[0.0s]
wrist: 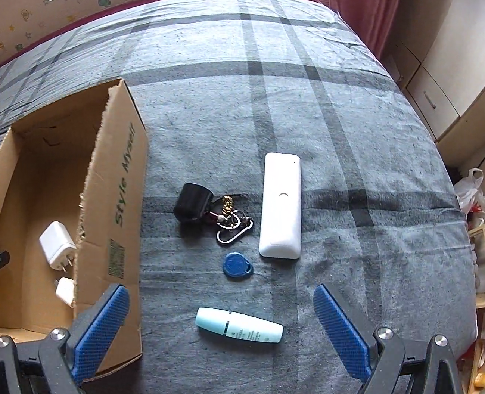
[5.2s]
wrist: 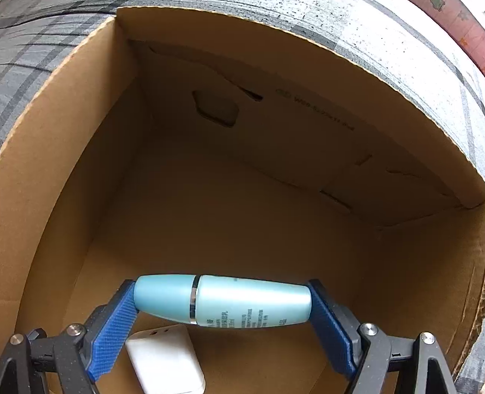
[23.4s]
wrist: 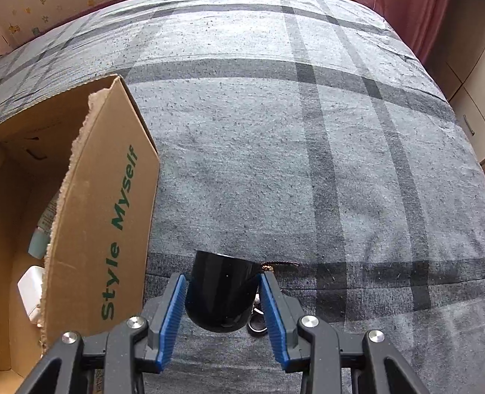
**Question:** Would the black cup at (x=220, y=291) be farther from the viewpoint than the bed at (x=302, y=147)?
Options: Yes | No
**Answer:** No

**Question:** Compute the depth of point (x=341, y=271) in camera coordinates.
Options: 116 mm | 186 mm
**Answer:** 186 mm

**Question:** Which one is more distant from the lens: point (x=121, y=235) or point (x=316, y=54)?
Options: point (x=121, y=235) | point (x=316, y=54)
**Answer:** point (x=316, y=54)

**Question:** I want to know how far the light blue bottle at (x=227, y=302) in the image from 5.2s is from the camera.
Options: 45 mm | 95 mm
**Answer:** 95 mm

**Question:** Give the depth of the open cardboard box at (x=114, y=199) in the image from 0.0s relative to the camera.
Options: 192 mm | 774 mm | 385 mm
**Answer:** 192 mm

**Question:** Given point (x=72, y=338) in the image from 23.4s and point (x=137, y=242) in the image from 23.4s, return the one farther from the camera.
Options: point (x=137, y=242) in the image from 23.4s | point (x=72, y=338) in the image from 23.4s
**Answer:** point (x=137, y=242) in the image from 23.4s

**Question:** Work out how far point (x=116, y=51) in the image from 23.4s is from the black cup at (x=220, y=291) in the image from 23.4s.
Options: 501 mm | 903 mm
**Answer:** 501 mm

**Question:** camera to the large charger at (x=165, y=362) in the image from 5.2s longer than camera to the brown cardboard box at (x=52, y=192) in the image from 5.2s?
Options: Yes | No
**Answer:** Yes

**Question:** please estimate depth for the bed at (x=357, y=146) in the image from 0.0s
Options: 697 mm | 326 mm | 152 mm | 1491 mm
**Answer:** 326 mm

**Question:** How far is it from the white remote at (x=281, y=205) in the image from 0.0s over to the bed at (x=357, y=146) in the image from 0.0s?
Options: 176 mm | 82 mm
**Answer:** 176 mm

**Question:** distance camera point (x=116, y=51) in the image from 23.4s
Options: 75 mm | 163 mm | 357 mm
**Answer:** 357 mm

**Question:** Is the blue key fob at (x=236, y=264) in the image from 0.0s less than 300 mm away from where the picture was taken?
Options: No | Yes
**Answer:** Yes

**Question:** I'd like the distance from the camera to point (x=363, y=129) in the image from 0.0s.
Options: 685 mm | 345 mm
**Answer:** 345 mm

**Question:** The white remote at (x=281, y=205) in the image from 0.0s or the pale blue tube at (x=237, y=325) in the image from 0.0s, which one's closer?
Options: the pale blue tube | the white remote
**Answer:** the pale blue tube

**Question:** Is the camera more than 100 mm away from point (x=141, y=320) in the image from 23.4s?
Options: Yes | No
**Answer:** No

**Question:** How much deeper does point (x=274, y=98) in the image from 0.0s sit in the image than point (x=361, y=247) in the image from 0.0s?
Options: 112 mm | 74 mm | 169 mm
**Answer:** 112 mm

